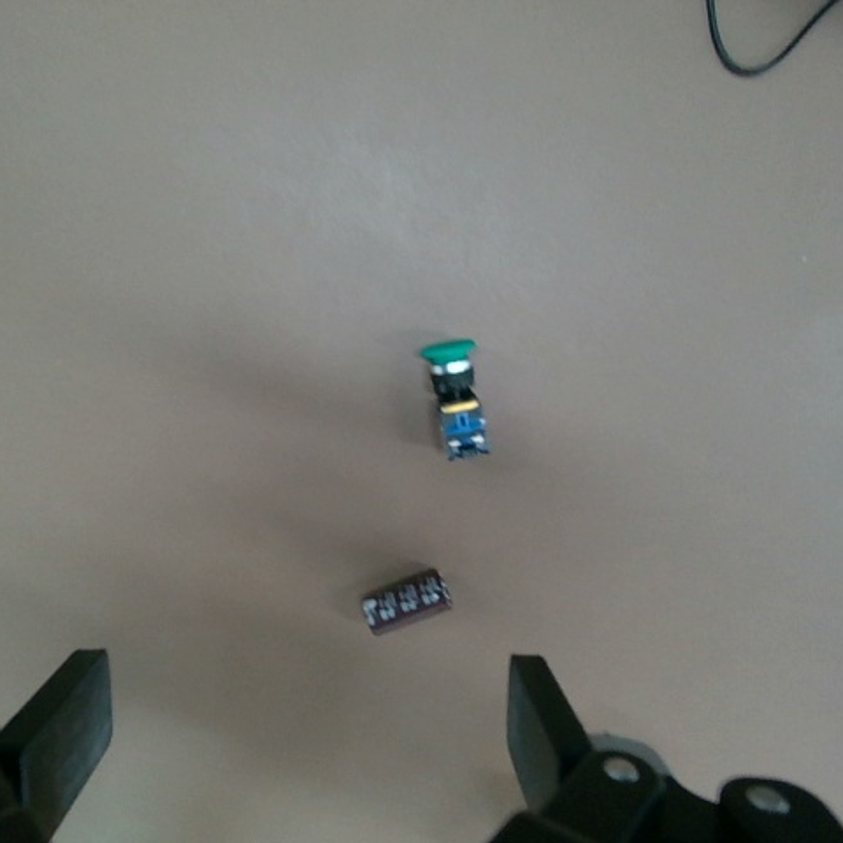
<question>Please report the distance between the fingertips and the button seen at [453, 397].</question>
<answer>32 cm</answer>
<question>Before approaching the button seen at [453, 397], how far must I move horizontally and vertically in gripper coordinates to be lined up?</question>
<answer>right: 8 cm; up: 4 cm</answer>
